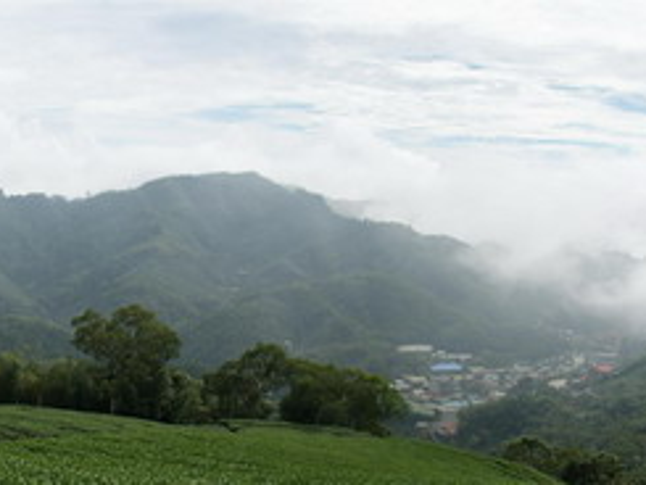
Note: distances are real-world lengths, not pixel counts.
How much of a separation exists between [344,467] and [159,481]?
1938cm

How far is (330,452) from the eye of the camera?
50101 mm

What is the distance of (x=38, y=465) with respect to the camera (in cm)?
2339

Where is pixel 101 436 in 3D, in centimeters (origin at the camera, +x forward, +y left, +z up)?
(4220, 1001, -899)

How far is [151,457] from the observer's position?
1374 inches

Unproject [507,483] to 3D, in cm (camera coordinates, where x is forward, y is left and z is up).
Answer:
(5039, -839, -1177)

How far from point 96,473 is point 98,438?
16.5 m

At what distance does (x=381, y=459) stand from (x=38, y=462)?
94.1 ft

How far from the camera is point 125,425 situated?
183 ft

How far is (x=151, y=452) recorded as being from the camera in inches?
1451

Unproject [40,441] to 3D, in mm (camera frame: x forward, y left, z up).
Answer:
(36629, 11253, -8183)

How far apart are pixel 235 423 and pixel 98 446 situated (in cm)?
3990

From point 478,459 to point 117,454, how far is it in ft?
106

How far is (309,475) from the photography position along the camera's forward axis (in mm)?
36727

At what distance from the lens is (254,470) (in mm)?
35002

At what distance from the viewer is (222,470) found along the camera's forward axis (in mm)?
33444

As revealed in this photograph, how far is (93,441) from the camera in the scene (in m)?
38.4
